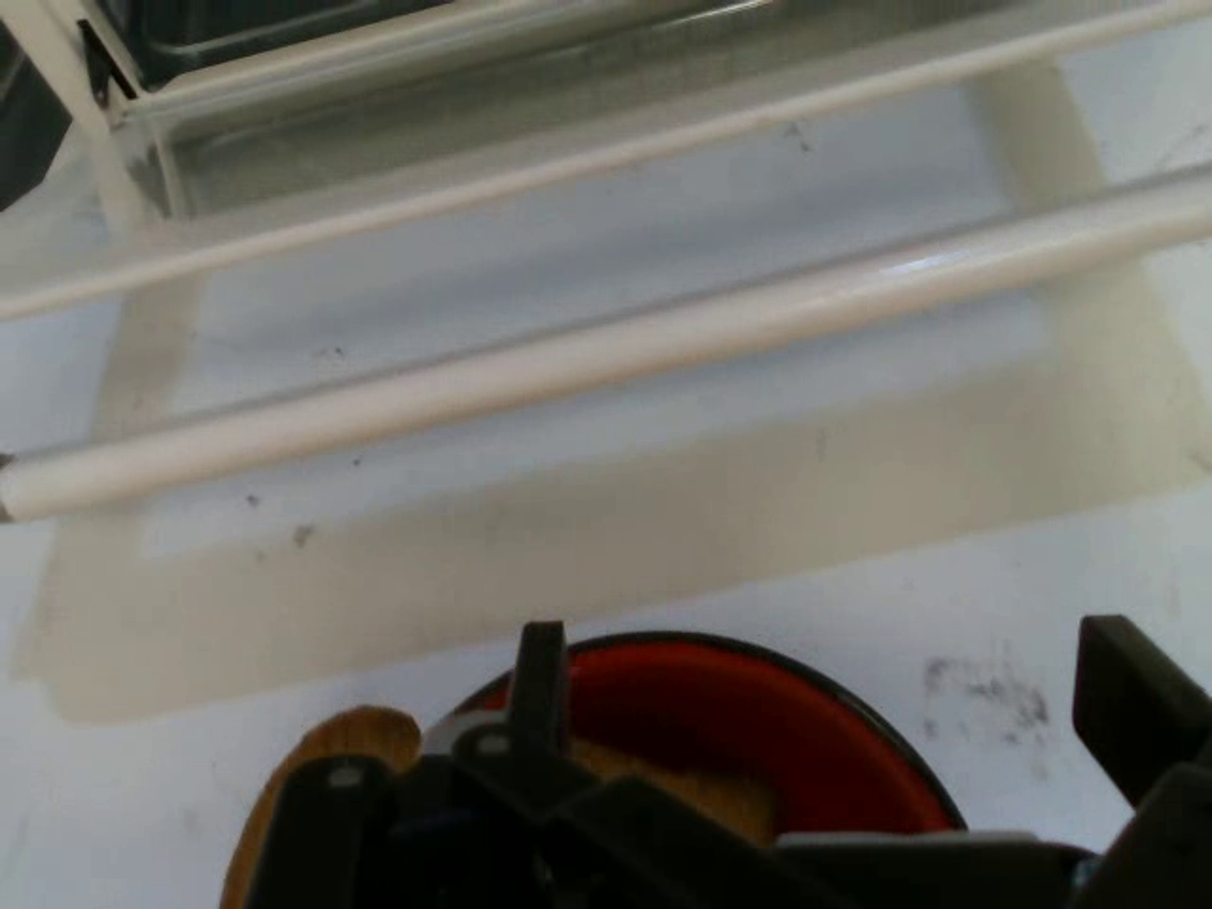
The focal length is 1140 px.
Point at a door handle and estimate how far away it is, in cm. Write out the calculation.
Position in the image: (625, 360)
Edges: (601, 324), (615, 381)
Span in pixels = sqrt((615 - 601)^2 + (381 - 324)^2) = 59 px
True span ≈ 1.4 cm
Distance = focal length * true span / span in pixels = 1140 * 1.4 / 59 = 27.1 cm
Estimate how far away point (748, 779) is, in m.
0.302
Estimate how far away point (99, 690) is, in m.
0.400
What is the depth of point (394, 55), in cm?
50.6
